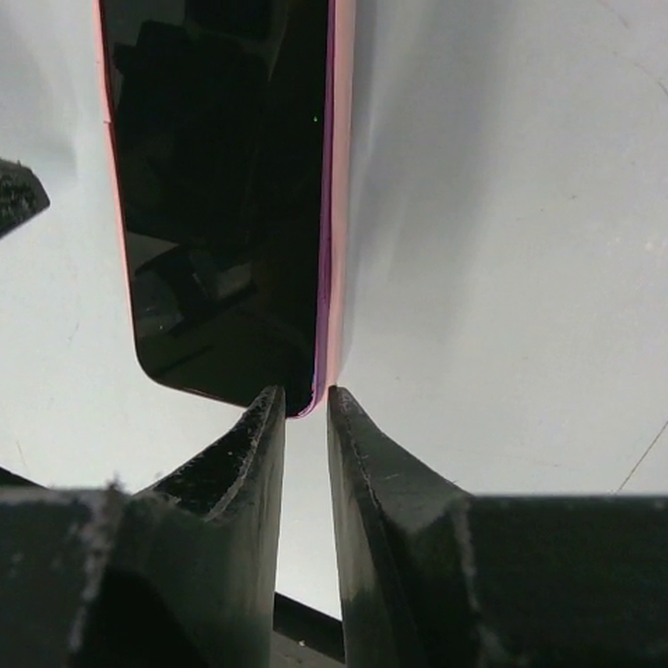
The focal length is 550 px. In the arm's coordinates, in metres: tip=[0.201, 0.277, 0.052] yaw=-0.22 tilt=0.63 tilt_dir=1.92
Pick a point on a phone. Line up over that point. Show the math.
Phone: at (227, 93)
Spot straight below the gripper: (339, 339)
Gap right in the picture ≈ -0.031 m
Gap up in the picture ≈ 0.074 m
Picture right, in the arm's axes = (cos(yaw), sin(yaw)) = (cos(-0.22), sin(-0.22)) = (0.976, -0.218)
Picture up, in the arm's axes = (-sin(yaw), cos(yaw)) = (0.218, 0.976)
Move = gap right · picture right + gap up · picture up = -0.031 · (0.976, -0.218) + 0.074 · (0.218, 0.976) = (-0.014, 0.079) m
New position = tip + move = (0.201, 0.277) + (-0.014, 0.079) = (0.187, 0.356) m
Distance to move = √((-0.014)² + 0.079²) = 0.080 m
Lined up already (within 0.02 m)? 0.080 ≥ 0.02, so no
